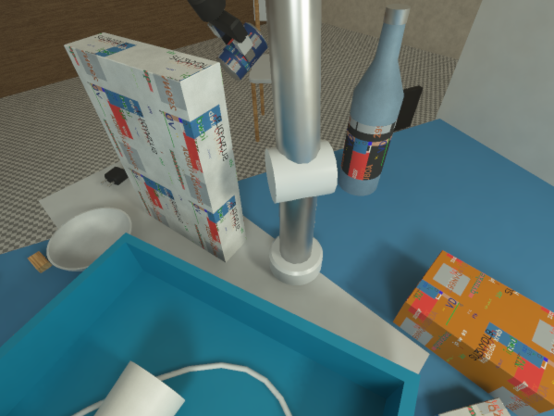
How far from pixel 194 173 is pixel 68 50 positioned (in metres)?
0.204

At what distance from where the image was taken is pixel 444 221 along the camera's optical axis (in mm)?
528

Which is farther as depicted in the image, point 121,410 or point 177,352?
point 177,352

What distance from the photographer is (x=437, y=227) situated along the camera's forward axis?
1.705ft

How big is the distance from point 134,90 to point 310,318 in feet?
1.157

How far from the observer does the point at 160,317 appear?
41.2 cm

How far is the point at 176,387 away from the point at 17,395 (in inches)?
7.05

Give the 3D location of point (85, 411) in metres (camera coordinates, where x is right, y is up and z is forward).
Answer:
(-0.214, -0.227, 0.333)

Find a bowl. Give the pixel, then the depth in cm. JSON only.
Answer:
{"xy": [86, 237], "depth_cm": 51.0}

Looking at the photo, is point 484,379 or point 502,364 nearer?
point 502,364

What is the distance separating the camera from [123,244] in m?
0.411

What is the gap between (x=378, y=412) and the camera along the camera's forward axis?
1.095ft

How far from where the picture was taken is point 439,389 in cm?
35.2

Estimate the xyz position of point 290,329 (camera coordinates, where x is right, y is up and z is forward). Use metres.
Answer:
(0.015, -0.137, 0.339)

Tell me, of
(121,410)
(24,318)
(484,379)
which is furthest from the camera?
(24,318)

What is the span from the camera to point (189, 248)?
1.626ft

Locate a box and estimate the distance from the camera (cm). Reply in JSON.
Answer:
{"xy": [490, 334], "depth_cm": 33.6}

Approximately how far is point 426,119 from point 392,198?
82.71 inches

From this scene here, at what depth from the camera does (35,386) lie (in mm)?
355

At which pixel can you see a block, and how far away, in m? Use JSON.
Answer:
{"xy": [40, 261], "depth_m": 0.471}
